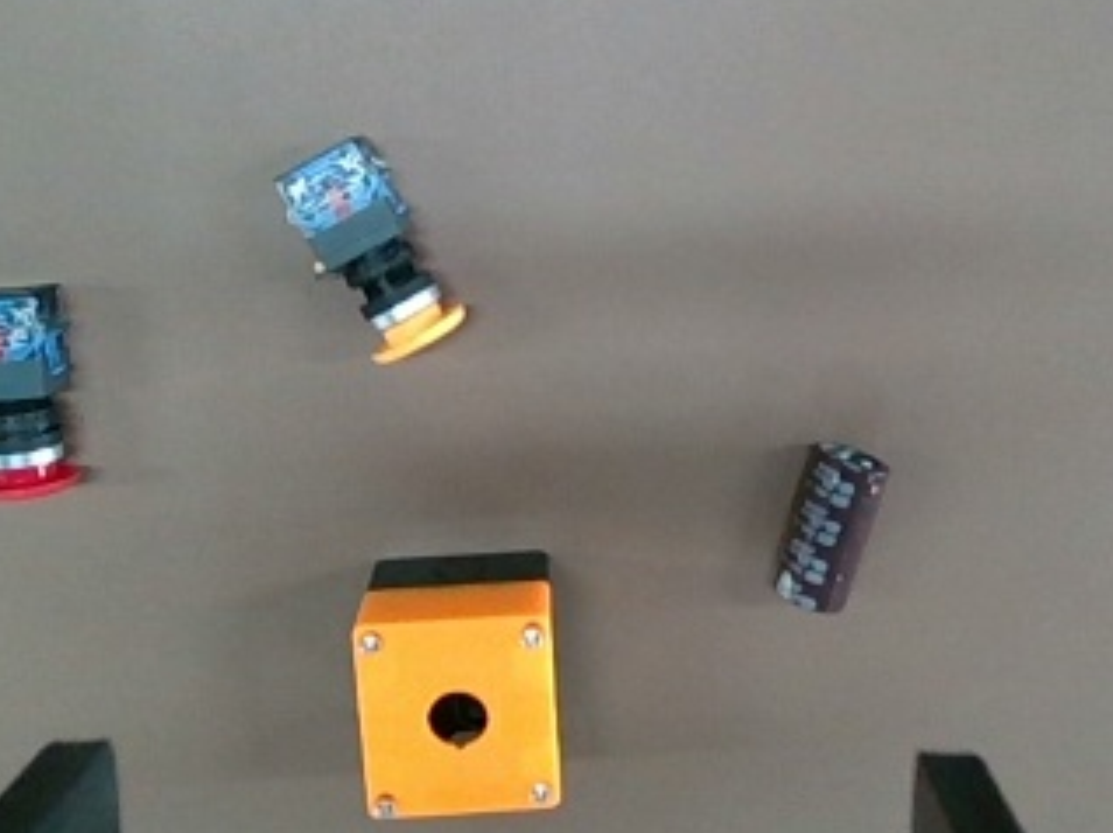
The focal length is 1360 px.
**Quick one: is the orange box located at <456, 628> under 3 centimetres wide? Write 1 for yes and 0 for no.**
0

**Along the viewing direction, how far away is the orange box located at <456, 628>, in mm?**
~490 millimetres.

